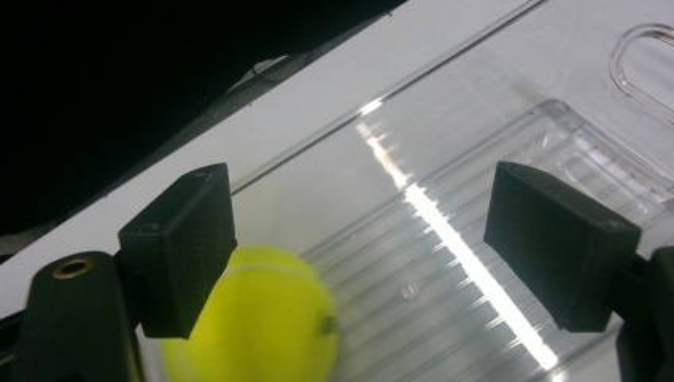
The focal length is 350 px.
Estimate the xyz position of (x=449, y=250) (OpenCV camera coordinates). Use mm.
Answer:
(55, 29, 169)

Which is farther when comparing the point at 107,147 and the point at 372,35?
the point at 107,147

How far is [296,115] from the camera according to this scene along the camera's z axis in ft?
0.808

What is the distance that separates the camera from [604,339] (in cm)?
13.8

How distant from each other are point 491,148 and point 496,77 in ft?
0.165

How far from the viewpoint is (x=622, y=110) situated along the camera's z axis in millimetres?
173

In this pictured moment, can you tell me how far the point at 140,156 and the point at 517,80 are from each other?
1204mm

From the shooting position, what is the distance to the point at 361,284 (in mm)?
173

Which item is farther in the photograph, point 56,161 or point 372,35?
point 56,161

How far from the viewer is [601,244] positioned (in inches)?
2.65

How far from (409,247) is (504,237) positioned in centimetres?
8.3

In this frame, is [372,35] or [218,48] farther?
[218,48]

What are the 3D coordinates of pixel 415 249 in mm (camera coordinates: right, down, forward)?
(40, 29, 174)

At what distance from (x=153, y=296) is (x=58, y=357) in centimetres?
2.2

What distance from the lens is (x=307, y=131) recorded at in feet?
0.776

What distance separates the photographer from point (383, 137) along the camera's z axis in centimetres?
21.1

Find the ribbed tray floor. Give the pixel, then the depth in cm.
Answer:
[479,159], 18.6 cm

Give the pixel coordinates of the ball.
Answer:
(256, 327)

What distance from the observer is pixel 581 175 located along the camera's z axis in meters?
0.169
